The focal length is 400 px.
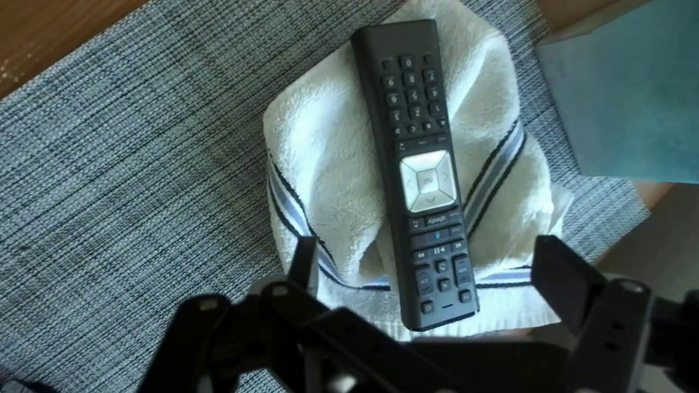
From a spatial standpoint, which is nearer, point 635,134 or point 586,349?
point 586,349

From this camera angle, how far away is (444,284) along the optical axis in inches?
9.90

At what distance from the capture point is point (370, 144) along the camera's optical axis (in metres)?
0.25

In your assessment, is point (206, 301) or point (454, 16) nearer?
point (206, 301)

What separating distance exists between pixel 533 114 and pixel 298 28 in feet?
0.60

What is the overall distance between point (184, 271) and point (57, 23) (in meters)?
0.17

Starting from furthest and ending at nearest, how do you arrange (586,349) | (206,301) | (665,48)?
1. (665,48)
2. (206,301)
3. (586,349)

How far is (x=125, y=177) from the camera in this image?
25.6cm

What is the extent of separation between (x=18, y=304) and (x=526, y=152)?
0.34m

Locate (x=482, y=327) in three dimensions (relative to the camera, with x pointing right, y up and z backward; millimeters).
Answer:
(101, -99, -310)

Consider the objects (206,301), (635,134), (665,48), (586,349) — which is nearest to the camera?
(586,349)

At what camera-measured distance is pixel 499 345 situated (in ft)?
0.31

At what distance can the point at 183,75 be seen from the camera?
0.25m

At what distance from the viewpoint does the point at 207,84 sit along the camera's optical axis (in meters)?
0.26

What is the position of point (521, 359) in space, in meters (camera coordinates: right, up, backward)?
(0.038, -0.036, -0.090)

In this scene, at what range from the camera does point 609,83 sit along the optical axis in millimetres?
249

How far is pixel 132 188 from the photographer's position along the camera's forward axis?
25.8cm

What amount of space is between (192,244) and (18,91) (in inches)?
5.30

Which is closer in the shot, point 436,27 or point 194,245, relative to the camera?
point 436,27

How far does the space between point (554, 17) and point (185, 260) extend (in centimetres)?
31.7

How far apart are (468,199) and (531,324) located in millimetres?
126

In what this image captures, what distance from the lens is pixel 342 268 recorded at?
0.26 metres

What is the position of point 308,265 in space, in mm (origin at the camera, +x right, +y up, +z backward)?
(-14, -22, -132)
